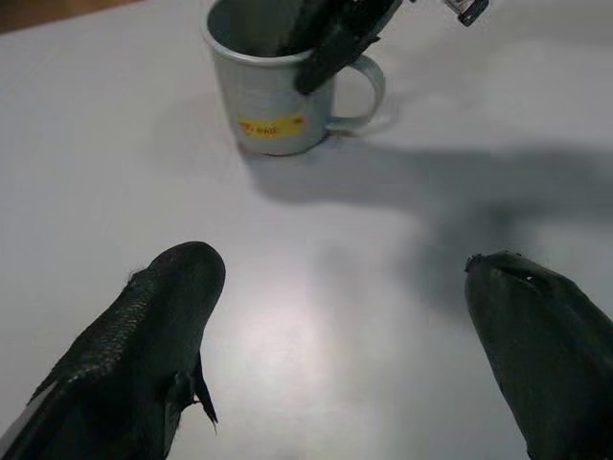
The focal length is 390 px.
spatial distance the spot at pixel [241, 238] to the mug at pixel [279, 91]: 8.5 cm
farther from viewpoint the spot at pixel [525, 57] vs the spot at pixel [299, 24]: the spot at pixel [525, 57]
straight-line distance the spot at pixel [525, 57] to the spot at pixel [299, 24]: 20.5 cm
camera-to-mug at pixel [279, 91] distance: 21.5 cm
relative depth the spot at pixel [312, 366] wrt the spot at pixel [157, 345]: 12.1 cm
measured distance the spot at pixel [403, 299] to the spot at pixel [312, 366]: 5.7 cm
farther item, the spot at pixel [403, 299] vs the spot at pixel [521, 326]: the spot at pixel [403, 299]
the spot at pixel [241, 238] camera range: 22.5 cm
